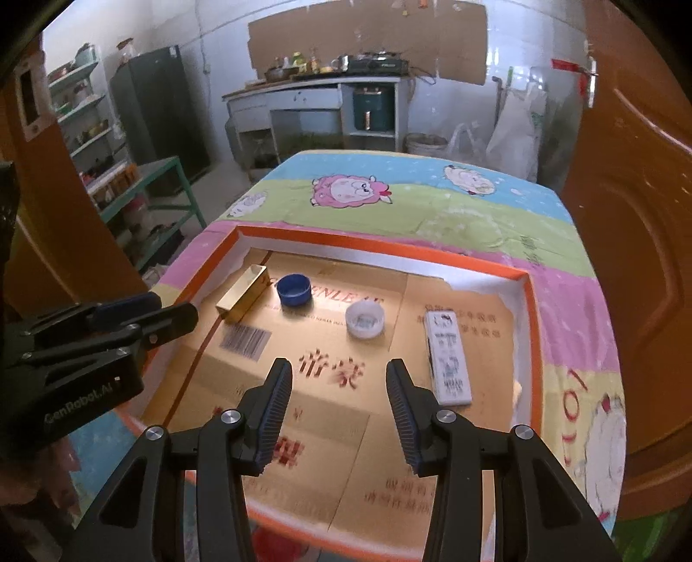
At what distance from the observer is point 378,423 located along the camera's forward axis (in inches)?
6.36

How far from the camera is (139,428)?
143mm

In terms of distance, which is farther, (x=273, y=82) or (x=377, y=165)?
(x=273, y=82)

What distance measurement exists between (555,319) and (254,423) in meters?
0.264

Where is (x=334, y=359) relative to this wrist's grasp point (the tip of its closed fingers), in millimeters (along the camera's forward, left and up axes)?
(64, 7, -10)

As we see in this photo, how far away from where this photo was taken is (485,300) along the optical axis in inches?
8.46

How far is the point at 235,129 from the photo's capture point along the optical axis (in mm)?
1576

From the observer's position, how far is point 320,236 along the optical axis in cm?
24.8

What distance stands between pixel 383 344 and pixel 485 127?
1.887 meters

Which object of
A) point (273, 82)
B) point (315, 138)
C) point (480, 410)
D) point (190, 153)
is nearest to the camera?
point (480, 410)

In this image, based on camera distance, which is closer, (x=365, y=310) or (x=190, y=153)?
(x=365, y=310)

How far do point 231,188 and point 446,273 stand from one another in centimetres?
212.2

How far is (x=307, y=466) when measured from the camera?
147mm

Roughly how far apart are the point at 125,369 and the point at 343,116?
5.410ft

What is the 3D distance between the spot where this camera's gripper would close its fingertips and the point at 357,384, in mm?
57

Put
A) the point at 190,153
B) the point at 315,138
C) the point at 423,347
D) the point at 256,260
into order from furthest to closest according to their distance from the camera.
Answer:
the point at 190,153, the point at 315,138, the point at 256,260, the point at 423,347

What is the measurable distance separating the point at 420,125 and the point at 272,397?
77.57 inches

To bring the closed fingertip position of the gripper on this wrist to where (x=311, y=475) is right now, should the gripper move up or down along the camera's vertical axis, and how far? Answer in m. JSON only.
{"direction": "down", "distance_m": 0.079}

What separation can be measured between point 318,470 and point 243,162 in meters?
2.204

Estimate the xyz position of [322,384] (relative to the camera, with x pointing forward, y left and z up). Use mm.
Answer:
(182, 13, -63)

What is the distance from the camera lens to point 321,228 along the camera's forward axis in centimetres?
30.8

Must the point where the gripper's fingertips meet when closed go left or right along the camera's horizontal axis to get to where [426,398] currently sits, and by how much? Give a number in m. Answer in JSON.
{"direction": "right", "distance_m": 0.028}

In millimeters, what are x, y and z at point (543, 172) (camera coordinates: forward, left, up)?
(981, -1056, 647)

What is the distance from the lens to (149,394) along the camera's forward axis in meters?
0.180

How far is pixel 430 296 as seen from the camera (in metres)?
0.224

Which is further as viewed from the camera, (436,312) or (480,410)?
(436,312)

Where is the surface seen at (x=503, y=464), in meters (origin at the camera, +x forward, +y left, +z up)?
(0.055, -0.046, -0.048)
